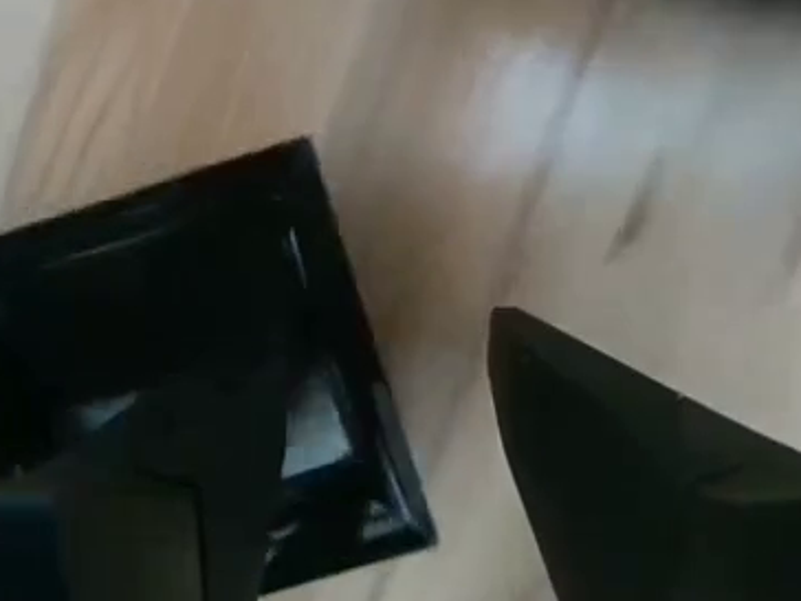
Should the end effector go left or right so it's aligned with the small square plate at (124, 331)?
The answer is left.
